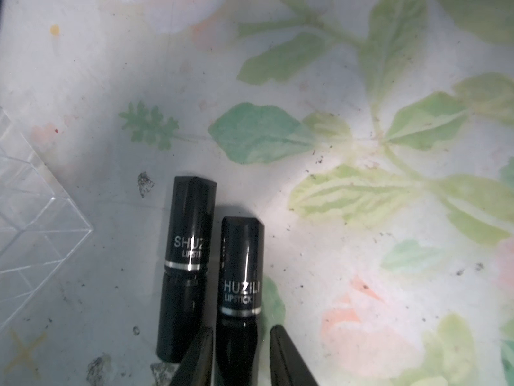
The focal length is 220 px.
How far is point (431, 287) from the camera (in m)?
0.10
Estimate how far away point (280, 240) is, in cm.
10.8
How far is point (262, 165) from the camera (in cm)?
11.1
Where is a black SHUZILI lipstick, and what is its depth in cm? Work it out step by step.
Pixel: (187, 256)
Opposite edges: (165, 267), (206, 272)
Apparent size = √((206 - 165)² + (272 - 267)²) = 41 px
True size ≈ 1.8 cm
Distance from the camera = focal length × true size / apparent size = 220 × 1.8 / 41 = 9.7 cm
